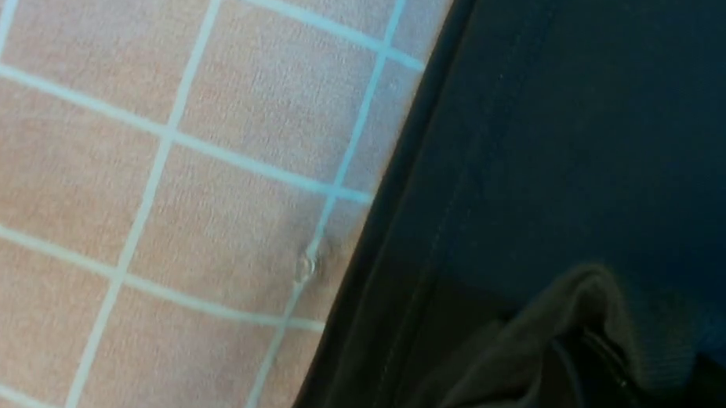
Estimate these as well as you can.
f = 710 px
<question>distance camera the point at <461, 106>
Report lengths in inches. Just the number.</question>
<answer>7.6</answer>
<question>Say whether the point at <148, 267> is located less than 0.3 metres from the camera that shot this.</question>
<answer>yes</answer>
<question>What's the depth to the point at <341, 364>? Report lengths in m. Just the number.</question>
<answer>0.198</answer>
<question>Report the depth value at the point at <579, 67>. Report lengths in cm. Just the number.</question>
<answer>19.6</answer>
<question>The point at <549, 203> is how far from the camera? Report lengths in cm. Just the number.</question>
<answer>19.9</answer>
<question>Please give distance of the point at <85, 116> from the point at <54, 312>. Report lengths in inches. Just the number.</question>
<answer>2.1</answer>
